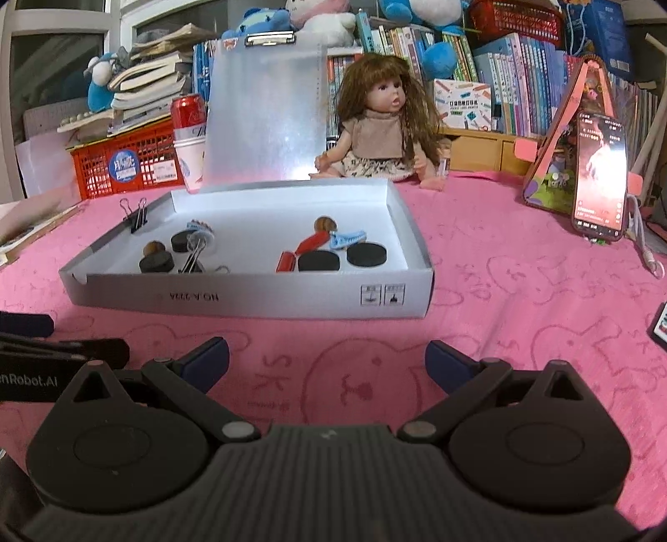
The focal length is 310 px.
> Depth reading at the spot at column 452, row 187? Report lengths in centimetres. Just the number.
47
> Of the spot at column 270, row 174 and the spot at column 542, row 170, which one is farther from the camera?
spot at column 270, row 174
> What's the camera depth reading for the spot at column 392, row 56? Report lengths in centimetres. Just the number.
41
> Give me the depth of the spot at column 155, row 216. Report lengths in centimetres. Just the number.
35
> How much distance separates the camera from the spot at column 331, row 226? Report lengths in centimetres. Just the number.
30
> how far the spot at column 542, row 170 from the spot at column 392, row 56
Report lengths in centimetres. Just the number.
29
